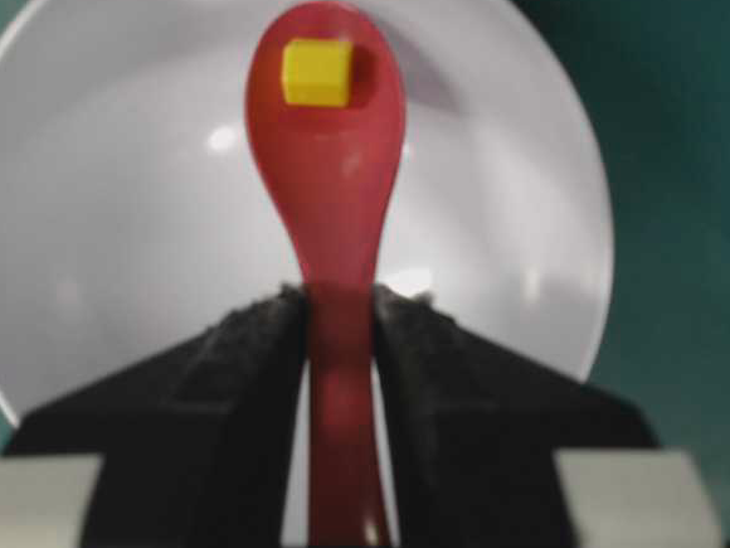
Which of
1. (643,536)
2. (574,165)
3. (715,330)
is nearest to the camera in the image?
(643,536)

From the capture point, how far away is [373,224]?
15.0 cm

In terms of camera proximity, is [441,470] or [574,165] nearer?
[441,470]

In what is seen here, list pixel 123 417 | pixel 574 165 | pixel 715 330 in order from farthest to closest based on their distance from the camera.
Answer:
1. pixel 715 330
2. pixel 574 165
3. pixel 123 417

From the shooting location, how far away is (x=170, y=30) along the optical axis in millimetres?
214

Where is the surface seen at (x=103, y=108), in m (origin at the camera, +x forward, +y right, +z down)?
(0.220, -0.071, -0.045)

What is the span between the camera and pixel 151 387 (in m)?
0.093

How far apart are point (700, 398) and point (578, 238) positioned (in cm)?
9.3

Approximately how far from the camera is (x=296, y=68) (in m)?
0.147

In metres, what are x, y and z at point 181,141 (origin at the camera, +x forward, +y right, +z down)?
(0.237, -0.053, -0.038)

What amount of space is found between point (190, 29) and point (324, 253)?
0.327ft

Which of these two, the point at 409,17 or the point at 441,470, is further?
the point at 409,17

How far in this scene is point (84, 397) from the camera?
0.091 meters

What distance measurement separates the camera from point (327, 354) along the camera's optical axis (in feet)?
0.449

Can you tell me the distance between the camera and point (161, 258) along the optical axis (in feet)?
0.785

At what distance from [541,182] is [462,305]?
4.4 centimetres

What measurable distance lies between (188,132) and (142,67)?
0.079 ft

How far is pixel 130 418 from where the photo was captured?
0.275ft

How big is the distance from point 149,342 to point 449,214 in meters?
0.095

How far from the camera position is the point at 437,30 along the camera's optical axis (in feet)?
0.672

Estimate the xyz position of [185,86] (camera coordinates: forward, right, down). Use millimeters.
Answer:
(229, -50, -53)

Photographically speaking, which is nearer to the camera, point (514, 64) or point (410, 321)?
point (410, 321)

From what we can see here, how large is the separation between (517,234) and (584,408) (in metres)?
0.136
